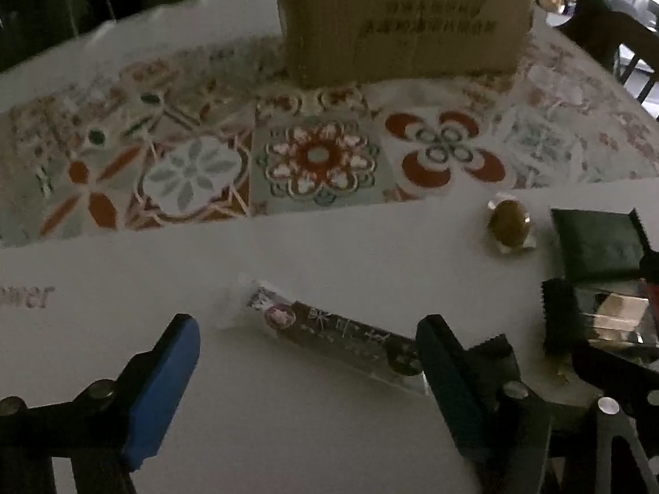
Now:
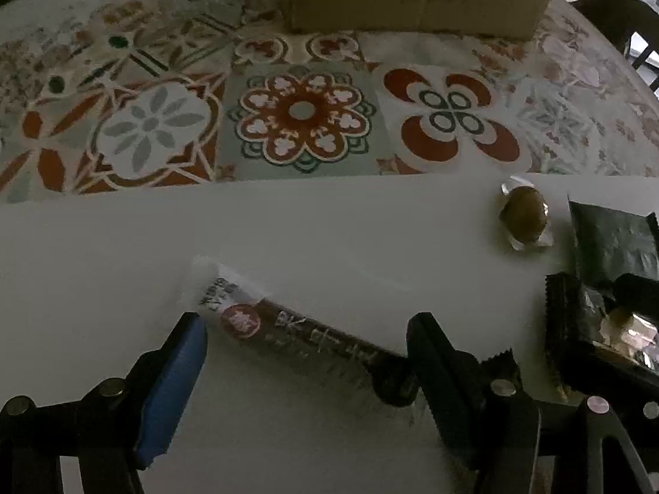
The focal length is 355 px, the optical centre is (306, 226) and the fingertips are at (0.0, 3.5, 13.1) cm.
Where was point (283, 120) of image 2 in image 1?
[303, 163]
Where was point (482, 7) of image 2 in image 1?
[466, 47]
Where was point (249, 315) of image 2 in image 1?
[286, 312]
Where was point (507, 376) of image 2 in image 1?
[515, 372]
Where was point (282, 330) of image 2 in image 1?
[313, 321]
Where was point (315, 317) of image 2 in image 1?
[338, 314]
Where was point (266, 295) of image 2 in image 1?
[298, 299]
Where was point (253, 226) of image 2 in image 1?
[284, 248]
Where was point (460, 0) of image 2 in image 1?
[446, 44]
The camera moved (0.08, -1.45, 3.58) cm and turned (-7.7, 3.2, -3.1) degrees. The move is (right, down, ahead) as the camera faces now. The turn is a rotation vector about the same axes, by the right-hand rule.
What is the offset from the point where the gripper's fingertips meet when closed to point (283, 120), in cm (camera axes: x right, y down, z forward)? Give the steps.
Same point in image 1: (303, 163)
Lens distortion: small
Corrected for the turn = (303, 163) rotated by (7.7, -3.2, 3.1) degrees = (288, 112)
Parallax in y = 112 - 120 = -8 px, too small to triangulate
Depth ≈ 18.8 cm
Right of the camera ≈ -1.2 cm
Down from the camera ≈ -5.8 cm
From the fingertips = (right, down, depth) - fingertips = (-1.2, -5.8, 18.8) - (0.0, 3.5, 13.1) = (-1.2, -9.3, 5.7) cm
Would the fingertips close on that exact spot? no
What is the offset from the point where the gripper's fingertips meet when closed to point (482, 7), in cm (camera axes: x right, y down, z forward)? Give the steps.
Same point in image 1: (466, 47)
Lens distortion: too large to triangulate
Depth ≈ 21.8 cm
Right of the camera ≈ 14.1 cm
Down from the camera ≈ -17.5 cm
From the fingertips = (right, down, depth) - fingertips = (14.1, -17.5, 21.8) - (0.0, 3.5, 13.1) = (14.1, -21.0, 8.7) cm
Would the fingertips close on that exact spot? no
